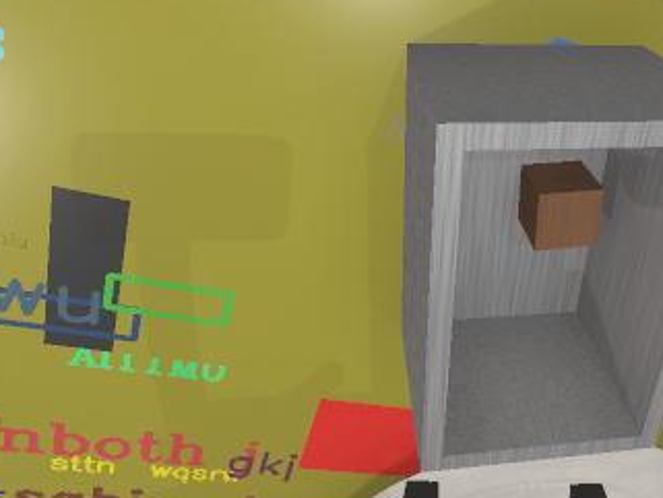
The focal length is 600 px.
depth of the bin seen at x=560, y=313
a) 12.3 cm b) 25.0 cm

b) 25.0 cm

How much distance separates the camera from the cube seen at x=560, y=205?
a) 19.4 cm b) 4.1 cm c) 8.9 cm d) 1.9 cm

a) 19.4 cm

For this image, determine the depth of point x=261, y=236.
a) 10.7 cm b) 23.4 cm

b) 23.4 cm

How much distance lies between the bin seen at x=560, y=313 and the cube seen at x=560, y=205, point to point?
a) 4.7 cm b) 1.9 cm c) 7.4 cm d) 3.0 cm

c) 7.4 cm

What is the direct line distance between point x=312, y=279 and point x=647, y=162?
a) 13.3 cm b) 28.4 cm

a) 13.3 cm

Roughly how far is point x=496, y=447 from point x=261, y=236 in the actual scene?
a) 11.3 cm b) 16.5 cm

a) 11.3 cm

